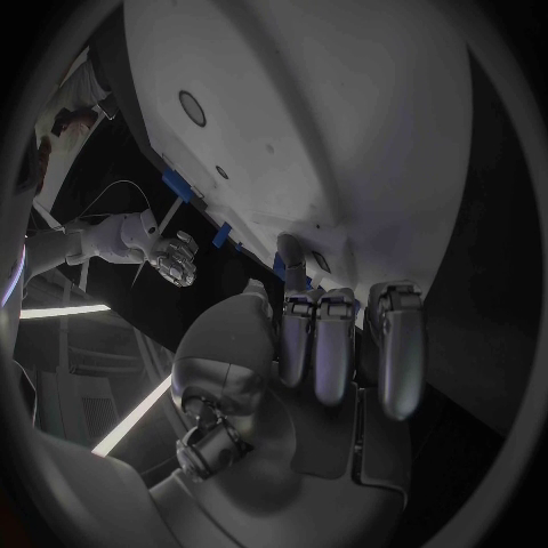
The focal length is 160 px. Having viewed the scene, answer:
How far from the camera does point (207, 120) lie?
2.55 inches

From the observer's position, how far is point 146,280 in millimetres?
1053

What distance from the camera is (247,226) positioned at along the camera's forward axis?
0.24m

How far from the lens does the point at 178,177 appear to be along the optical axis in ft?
0.68

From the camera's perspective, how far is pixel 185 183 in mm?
217

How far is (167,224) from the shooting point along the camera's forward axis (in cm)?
104.8

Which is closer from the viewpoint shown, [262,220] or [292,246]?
[292,246]

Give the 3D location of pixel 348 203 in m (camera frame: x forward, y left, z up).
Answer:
(0.068, -0.035, 0.028)

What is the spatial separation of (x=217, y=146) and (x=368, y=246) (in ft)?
0.35

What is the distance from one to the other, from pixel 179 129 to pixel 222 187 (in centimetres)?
8.4

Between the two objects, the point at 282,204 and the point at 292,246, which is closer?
the point at 282,204

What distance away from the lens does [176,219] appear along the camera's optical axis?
1.06m

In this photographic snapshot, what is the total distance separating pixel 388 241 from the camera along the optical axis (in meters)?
0.07

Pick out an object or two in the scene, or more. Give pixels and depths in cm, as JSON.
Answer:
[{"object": "board", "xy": [343, 114], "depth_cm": 3.7}]

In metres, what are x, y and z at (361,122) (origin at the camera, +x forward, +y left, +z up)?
(0.035, -0.026, 0.038)

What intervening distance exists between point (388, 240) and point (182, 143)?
0.664 feet

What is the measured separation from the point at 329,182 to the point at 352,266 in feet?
0.20

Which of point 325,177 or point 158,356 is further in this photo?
point 158,356
